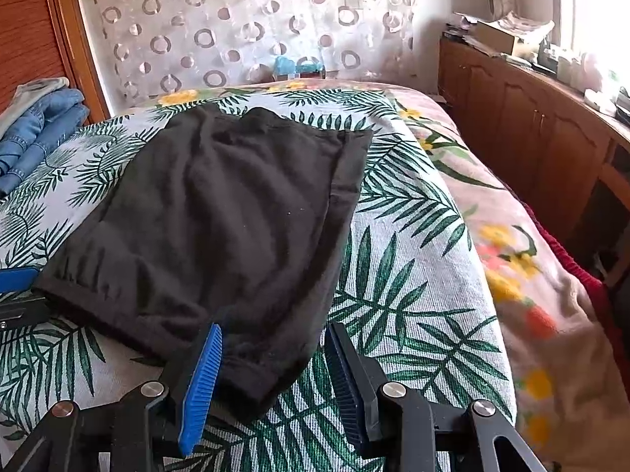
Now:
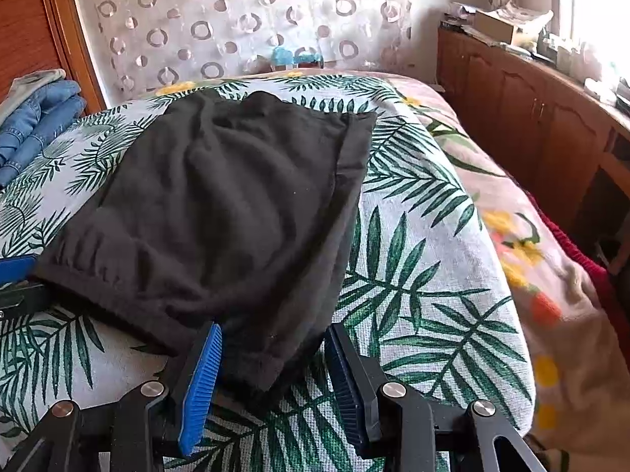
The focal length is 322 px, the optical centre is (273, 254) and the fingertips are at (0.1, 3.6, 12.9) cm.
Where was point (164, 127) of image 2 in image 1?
[164, 142]
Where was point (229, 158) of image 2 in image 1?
[228, 176]
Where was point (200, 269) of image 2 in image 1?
[198, 288]
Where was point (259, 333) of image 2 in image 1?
[251, 347]
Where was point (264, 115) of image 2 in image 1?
[263, 131]
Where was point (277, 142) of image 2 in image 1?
[275, 160]
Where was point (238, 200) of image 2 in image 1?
[235, 219]
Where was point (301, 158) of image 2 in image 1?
[298, 177]
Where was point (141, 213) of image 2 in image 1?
[141, 231]
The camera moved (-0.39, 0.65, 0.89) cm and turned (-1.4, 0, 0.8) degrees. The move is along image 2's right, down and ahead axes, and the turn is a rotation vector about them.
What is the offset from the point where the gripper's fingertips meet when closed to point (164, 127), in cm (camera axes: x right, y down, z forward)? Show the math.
Match in image 1: (164, 142)
Lens distortion: too large to triangulate
Depth ≈ 28.1 cm
Right of the camera ≈ -10.6 cm
Down from the camera ≈ -12.4 cm
Offset = (right, down, depth) − fingertips = (-10.6, -12.4, 28.1) − (0.1, 3.6, 12.9) = (-10.7, -16.0, 15.2) cm
Between the fingers? no
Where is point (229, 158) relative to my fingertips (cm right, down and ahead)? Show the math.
Match in image 1: (228, 176)
Lens distortion: too large to triangulate
Depth ≈ 23.7 cm
Right of the camera ≈ -3.4 cm
Down from the camera ≈ -7.3 cm
Offset = (right, down, depth) − fingertips = (-3.4, -7.3, 23.7) − (0.1, 3.6, 12.9) = (-3.5, -10.9, 10.8) cm
Between the fingers? no
